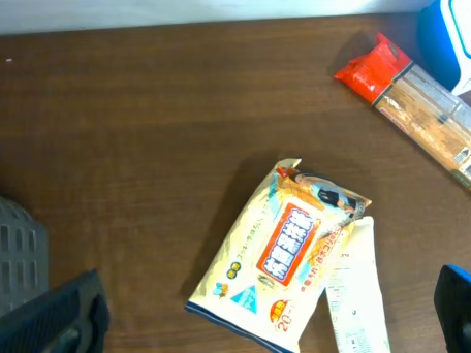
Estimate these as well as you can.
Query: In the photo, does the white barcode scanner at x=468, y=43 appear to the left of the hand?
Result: Nope.
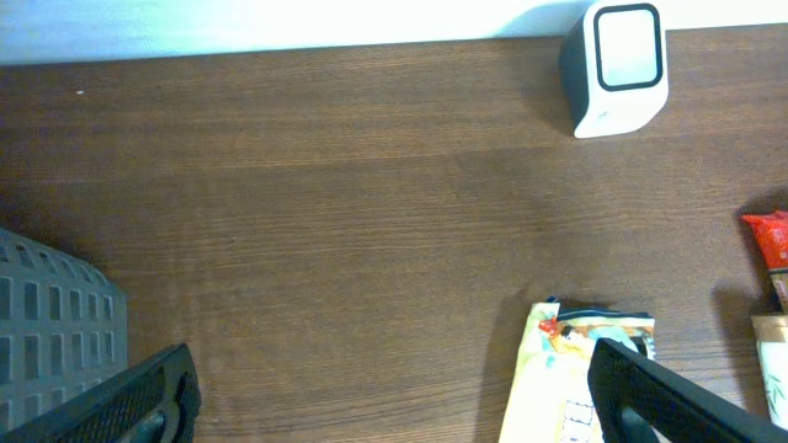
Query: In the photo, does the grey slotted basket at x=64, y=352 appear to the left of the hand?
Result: Yep.
